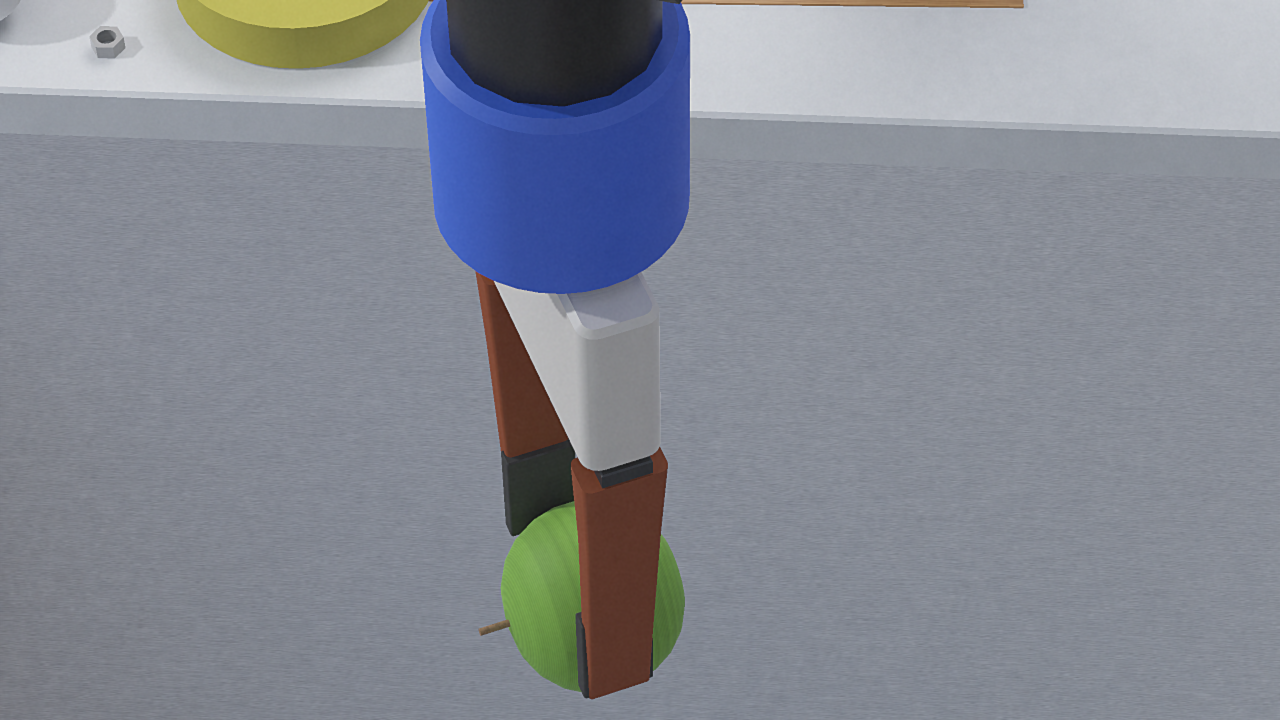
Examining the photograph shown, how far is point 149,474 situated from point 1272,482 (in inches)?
32.83

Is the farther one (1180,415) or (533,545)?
(1180,415)

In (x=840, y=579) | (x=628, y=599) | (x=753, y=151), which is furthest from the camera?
(x=840, y=579)

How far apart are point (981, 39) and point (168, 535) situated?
115.1 centimetres

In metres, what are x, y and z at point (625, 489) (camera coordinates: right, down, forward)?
(-0.004, 0.037, 0.951)

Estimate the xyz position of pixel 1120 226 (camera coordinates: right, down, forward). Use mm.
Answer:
(380, -105, 2597)

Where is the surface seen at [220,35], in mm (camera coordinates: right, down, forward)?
(-178, -138, 1399)

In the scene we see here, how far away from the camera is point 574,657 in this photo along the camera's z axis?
1.049 m

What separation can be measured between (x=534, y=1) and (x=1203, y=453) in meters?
1.692

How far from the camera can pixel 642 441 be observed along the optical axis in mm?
938

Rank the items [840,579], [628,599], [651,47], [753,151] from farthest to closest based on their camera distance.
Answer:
1. [840,579]
2. [753,151]
3. [628,599]
4. [651,47]

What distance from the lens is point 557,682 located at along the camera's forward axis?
3.492 feet

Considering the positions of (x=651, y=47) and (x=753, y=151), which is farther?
(x=753, y=151)

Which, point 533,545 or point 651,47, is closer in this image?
point 651,47

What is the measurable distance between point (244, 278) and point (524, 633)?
5.079ft

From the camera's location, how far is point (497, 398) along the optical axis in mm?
1042

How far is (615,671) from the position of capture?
103.6 cm

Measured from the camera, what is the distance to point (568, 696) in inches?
91.30

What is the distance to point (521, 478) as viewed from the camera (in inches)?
41.96

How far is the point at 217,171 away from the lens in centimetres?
264.6

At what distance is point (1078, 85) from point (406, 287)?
48.51 inches

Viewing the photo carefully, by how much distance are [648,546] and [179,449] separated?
1523 millimetres

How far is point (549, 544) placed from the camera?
1052mm
